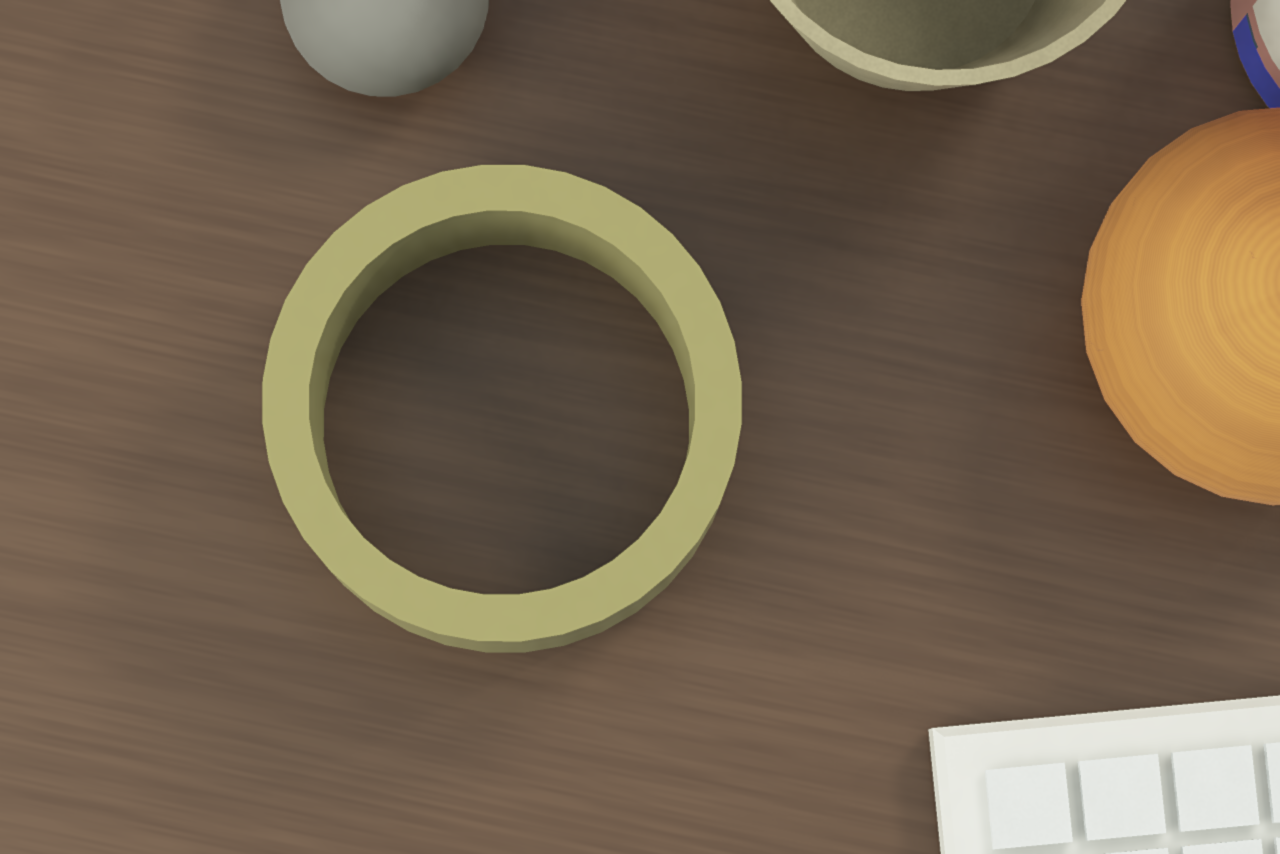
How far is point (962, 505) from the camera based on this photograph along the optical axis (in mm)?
886

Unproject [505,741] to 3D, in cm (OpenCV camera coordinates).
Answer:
(-2.8, 6.5, 88.0)

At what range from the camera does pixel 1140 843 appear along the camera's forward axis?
2.841 ft

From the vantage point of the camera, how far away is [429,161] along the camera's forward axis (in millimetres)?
892

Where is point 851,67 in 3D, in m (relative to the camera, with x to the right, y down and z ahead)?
(0.041, -0.070, 0.837)

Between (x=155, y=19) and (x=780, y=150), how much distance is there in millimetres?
134

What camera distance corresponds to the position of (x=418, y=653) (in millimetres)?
882

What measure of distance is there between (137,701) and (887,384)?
16.8cm

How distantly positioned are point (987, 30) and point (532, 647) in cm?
16.1

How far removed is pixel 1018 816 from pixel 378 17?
8.10 inches

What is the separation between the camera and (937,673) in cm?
88.3

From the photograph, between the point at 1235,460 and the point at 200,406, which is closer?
the point at 1235,460

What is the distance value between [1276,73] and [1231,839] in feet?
0.510

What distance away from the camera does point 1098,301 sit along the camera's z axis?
0.843 meters

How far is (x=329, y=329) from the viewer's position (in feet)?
2.791

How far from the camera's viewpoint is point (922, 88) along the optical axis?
2.811 feet

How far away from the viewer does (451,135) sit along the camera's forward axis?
892 mm

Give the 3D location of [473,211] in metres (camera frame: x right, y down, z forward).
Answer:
(-0.033, -0.042, 0.842)

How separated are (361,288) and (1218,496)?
0.183 meters
